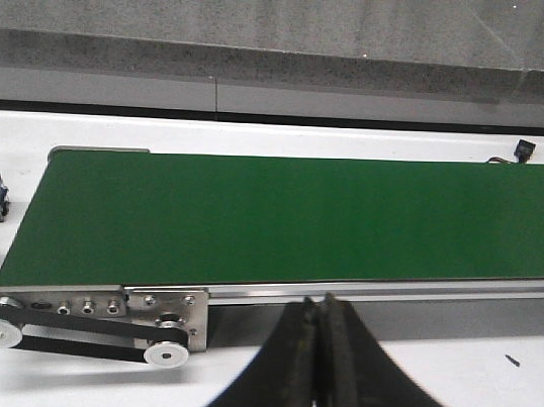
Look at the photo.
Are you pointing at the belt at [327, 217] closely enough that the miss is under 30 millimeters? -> no
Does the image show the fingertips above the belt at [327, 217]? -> no
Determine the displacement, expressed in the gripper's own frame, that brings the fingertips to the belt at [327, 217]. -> 12 millimeters right, 66 millimeters down, 280 millimeters forward
